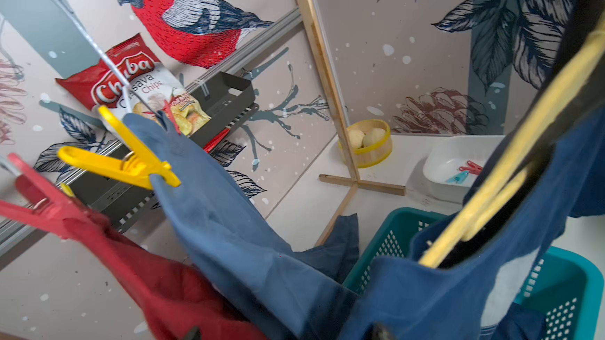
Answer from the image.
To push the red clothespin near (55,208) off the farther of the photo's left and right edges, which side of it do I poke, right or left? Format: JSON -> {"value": "left"}
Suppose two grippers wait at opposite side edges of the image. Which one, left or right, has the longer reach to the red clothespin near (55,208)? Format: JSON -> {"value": "right"}
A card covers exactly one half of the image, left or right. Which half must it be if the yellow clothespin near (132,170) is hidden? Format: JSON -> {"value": "left"}
